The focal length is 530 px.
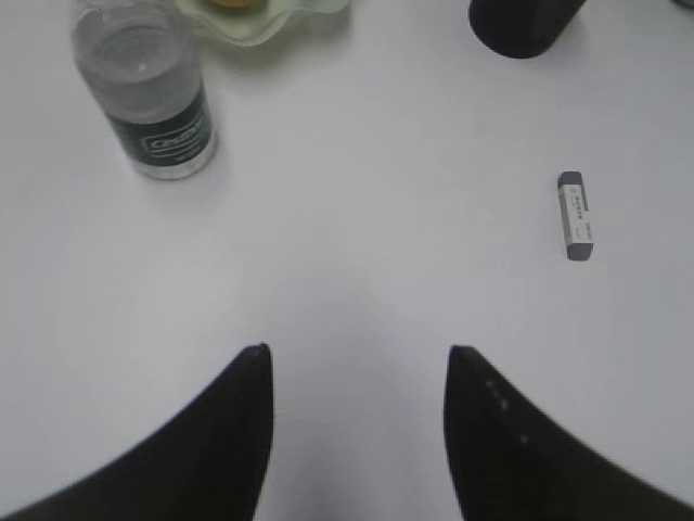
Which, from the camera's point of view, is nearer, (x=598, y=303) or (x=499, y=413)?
(x=499, y=413)

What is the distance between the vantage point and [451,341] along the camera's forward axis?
0.349 metres

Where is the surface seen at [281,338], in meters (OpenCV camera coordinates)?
(-0.042, 0.061, 0.335)

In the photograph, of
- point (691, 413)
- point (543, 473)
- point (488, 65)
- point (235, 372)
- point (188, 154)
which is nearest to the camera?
point (543, 473)

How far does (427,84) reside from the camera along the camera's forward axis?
0.411m

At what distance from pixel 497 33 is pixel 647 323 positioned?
0.241 meters

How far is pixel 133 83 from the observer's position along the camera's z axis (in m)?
0.265

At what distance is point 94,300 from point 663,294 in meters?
0.380

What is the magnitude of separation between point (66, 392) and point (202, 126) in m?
0.173

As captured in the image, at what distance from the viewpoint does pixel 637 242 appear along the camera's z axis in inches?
15.38

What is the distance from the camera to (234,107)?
38.3 cm

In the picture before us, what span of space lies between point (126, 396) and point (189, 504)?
0.277 metres

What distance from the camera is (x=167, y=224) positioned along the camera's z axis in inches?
13.75

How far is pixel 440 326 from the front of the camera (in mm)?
351

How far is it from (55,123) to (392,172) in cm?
23.1

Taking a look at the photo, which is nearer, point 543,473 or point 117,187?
point 543,473

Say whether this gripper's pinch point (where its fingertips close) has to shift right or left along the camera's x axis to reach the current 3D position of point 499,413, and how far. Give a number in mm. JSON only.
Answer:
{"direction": "right", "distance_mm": 23}

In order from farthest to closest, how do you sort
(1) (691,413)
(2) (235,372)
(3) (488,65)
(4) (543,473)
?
(3) (488,65) > (1) (691,413) > (2) (235,372) > (4) (543,473)

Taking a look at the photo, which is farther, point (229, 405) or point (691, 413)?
point (691, 413)

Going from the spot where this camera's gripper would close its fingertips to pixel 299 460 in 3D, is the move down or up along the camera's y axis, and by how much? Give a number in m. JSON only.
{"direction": "down", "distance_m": 0.096}

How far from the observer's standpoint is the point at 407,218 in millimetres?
373

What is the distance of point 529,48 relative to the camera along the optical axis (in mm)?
422

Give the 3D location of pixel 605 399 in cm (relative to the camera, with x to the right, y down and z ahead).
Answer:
(16.8, 10.3, 35.0)

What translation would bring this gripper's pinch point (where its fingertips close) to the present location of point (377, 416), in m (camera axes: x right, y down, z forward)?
(0.016, 0.075, 0.207)

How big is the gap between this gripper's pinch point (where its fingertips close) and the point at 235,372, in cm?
3.0

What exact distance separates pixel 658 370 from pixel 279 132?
1.005ft

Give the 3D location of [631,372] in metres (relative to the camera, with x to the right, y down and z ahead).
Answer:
(0.189, 0.087, 0.359)
